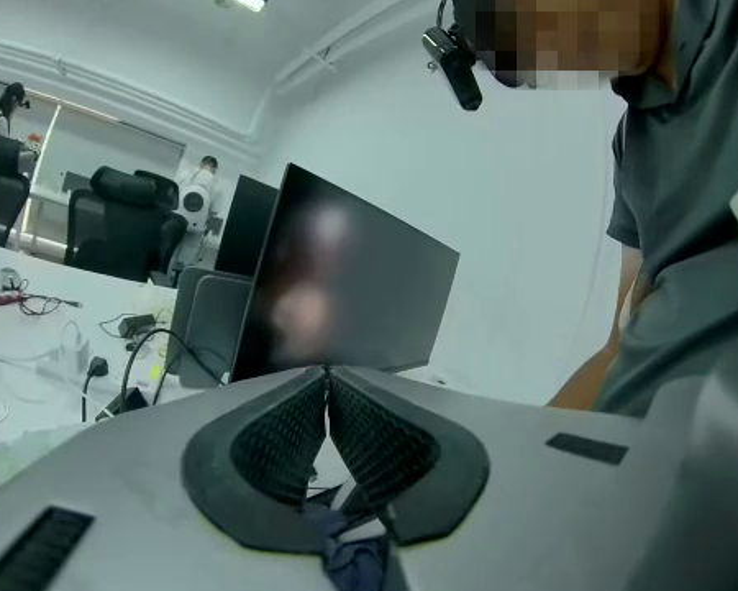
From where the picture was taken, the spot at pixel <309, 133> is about 6.7 feet away.
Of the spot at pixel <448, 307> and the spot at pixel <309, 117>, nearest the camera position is the spot at pixel <448, 307>.
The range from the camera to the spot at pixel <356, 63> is 5.6 feet.
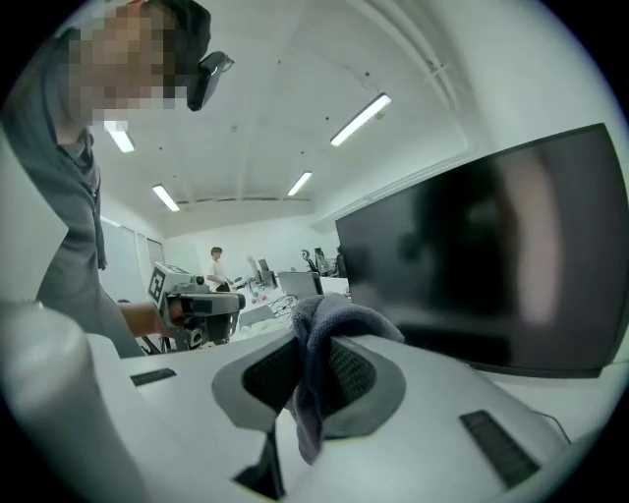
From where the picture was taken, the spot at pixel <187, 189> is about 8.8 feet away.
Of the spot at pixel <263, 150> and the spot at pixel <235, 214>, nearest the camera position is the spot at pixel <263, 150>.
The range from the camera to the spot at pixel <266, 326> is 1.6 feet.
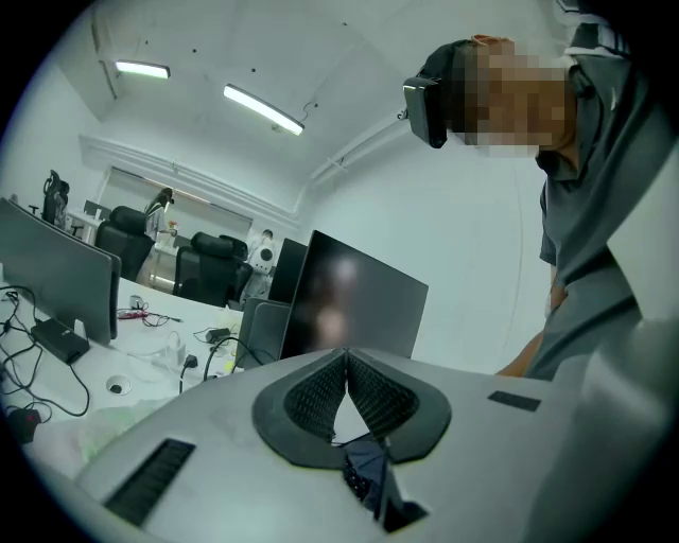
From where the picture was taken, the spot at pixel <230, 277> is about 4.1 feet away.
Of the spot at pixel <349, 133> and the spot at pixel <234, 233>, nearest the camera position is the spot at pixel <349, 133>.
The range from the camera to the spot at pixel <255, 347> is 1.3 feet.
